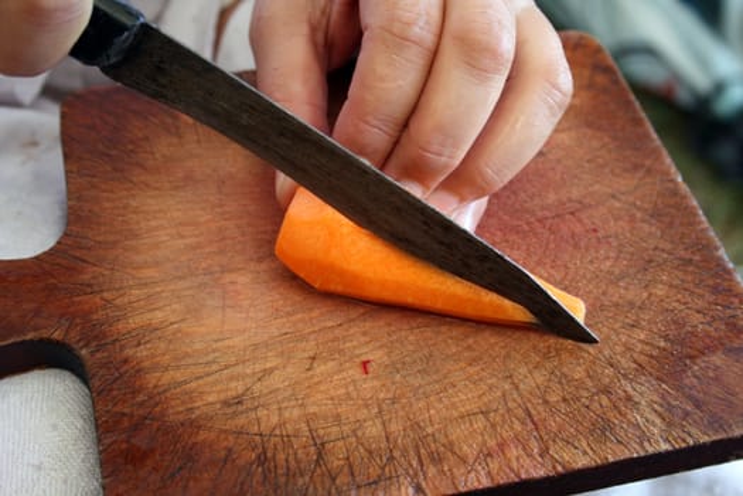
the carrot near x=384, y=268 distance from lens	35 centimetres
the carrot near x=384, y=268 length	9 centimetres
